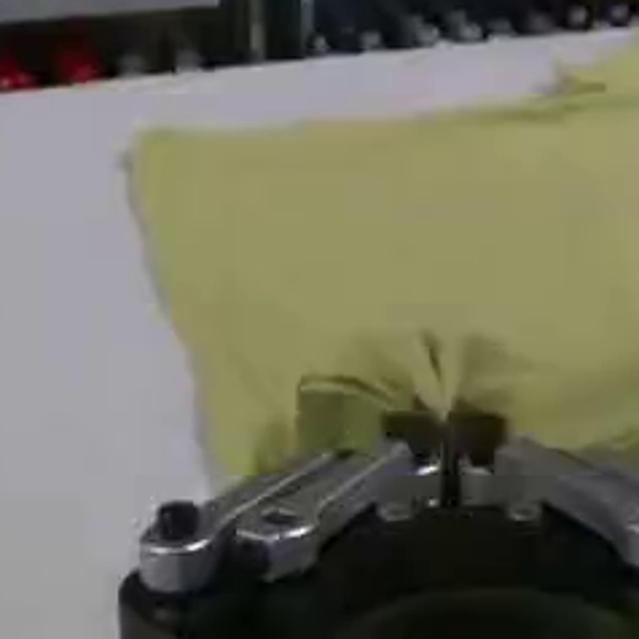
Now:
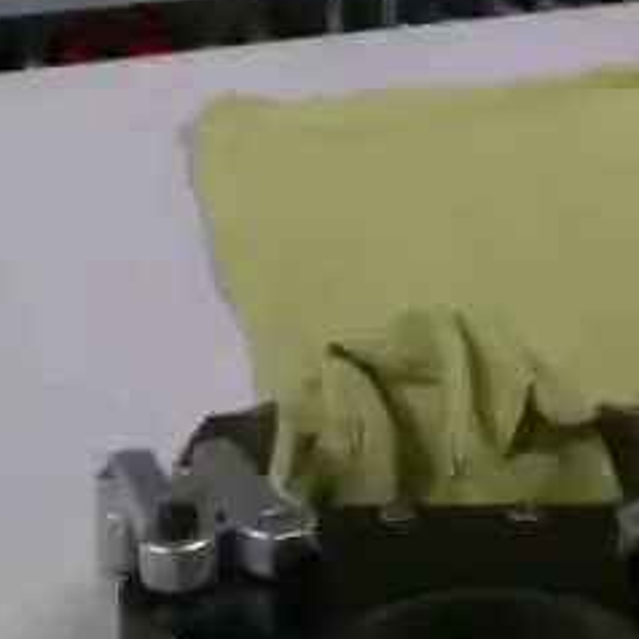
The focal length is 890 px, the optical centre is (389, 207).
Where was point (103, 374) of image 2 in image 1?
[62, 378]
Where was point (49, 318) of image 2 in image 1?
[11, 330]
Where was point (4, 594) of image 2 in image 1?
out of view
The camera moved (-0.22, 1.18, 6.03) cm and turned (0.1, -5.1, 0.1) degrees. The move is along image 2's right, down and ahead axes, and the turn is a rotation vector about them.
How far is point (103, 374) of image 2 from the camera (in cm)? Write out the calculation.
In image 1: (62, 378)
Lens distortion: small
Corrected for the turn = (62, 378) rotated by (-0.1, 5.1, -0.1) degrees = (149, 375)
Disparity in x = 149 − 103 = 46 px
Pixels from centre = 149 − 389 = -240 px
Depth = (focal length × move right − pixels from centre × move ahead) ÷ disparity = (890 × (-0.22) − (-240) × 6.03) ÷ 46 = (-195.8 − (-1447.2)) ÷ 46 = 1251.4 ÷ 46 = 27.2 cm
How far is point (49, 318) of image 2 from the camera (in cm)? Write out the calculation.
In image 1: (11, 330)
Lens distortion: small
Corrected for the turn = (11, 330) rotated by (-0.1, 5.1, -0.1) degrees = (101, 328)
Disparity in x = 101 − 49 = 52 px
Pixels from centre = 101 − 389 = -288 px
Depth = (focal length × move right − pixels from centre × move ahead) ÷ disparity = (890 × (-0.22) − (-288) × 6.03) ÷ 52 = (-195.8 − (-1736.64)) ÷ 52 = 1540.84 ÷ 52 = 29.6 cm
